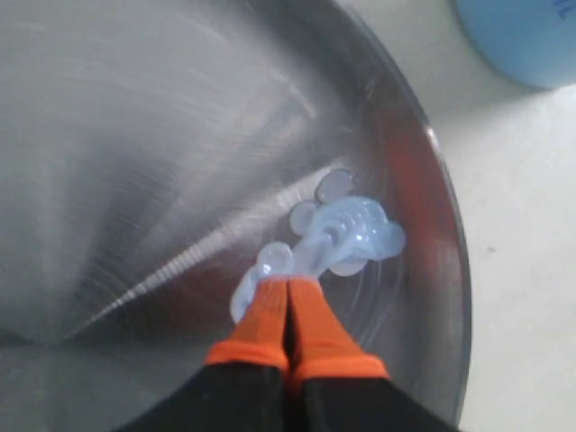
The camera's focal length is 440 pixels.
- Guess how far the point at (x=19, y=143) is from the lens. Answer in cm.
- It's about 12.0 cm away.
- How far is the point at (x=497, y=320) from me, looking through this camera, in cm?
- It's 17.2 cm away.
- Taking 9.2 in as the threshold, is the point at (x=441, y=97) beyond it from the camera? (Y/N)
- N.
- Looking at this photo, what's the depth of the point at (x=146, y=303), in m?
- The depth is 0.133 m.
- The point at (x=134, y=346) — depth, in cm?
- I'd estimate 13.3 cm.
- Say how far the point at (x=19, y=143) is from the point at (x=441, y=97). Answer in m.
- Around 0.134 m.
